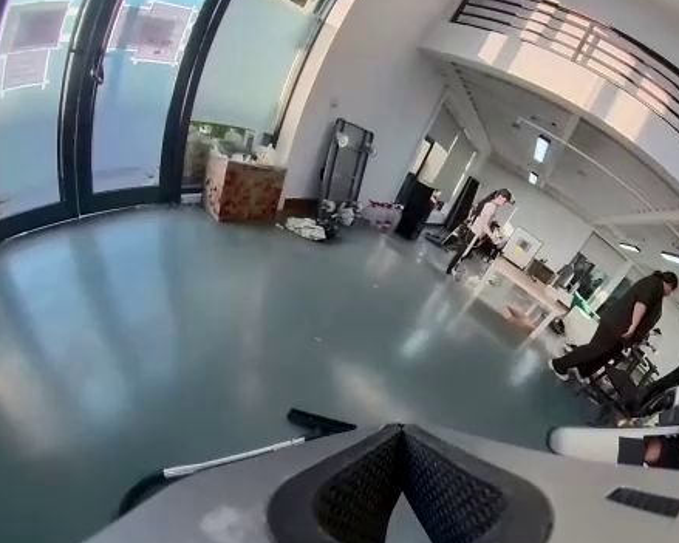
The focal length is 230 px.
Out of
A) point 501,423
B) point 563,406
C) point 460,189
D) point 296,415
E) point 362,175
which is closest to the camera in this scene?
point 296,415

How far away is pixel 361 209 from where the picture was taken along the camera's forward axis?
333.1 cm

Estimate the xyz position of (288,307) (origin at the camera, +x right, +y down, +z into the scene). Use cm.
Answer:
(-28.9, 19.4, 133.2)

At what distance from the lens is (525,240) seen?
8.060ft

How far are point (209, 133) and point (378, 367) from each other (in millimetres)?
2361

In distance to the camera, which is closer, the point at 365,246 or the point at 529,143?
the point at 365,246

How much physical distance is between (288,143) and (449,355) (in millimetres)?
2366

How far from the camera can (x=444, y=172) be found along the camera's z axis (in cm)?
541.2

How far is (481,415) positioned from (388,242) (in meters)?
2.354

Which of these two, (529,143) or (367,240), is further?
(529,143)

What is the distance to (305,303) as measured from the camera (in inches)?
55.16

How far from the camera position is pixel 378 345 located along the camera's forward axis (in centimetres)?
126.2

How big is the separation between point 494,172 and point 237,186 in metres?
6.848

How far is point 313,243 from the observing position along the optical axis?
2149mm

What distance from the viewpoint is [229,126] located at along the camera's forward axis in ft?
6.719

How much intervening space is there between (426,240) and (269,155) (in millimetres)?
3593

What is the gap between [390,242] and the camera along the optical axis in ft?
9.907

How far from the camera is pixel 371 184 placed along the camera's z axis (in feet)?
11.251

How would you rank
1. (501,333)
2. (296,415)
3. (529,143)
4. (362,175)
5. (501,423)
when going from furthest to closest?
(529,143), (362,175), (501,333), (501,423), (296,415)

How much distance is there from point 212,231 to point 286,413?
152.1 cm

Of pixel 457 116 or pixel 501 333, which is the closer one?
pixel 501 333

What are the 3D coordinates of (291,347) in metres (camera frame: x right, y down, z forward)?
(-0.235, 0.350, 1.088)

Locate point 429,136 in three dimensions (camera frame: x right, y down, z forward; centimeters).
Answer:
(159.2, -267.2, 412.8)
